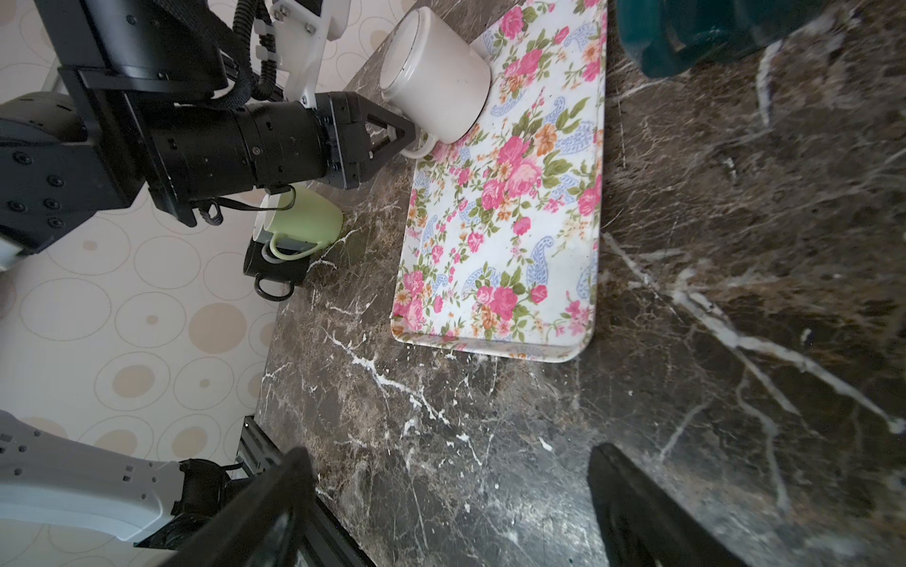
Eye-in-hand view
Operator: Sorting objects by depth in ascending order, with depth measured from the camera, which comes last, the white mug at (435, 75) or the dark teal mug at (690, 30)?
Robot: the white mug
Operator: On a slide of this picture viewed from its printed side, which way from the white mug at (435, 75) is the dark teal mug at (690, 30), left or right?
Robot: right
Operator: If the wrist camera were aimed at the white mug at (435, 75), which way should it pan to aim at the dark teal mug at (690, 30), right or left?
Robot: right
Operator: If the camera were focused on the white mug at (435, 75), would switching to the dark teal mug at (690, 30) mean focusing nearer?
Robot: yes
